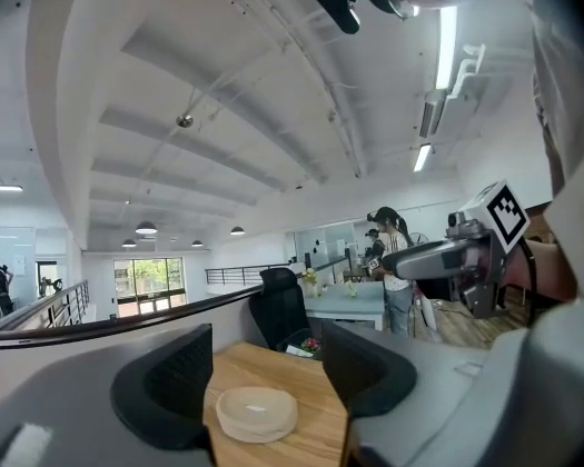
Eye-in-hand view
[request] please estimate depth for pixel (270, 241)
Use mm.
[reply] Somewhere near 6253 millimeters.
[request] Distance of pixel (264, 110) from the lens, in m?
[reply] Estimated at 2.532 meters.
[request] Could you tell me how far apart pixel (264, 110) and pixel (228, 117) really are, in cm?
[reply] The distance is about 66.5 centimeters.
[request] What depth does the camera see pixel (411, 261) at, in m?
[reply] 0.177 meters or so.
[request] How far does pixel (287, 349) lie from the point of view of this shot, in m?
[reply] It's about 0.936 meters away.
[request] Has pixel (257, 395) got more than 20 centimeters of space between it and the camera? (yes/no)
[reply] yes
